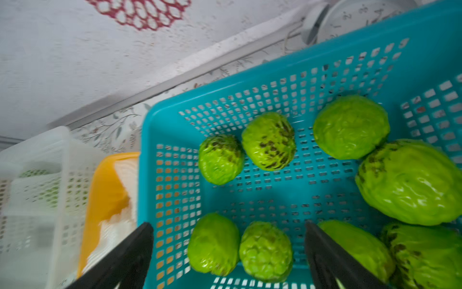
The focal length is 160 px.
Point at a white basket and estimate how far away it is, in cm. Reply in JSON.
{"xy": [42, 201], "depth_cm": 29.2}
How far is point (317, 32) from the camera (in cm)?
22.4
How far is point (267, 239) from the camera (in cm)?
18.5
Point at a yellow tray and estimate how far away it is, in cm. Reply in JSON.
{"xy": [108, 196], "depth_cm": 31.8}
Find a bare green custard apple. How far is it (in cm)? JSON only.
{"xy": [268, 134], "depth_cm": 19.0}
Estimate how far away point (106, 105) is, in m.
0.452
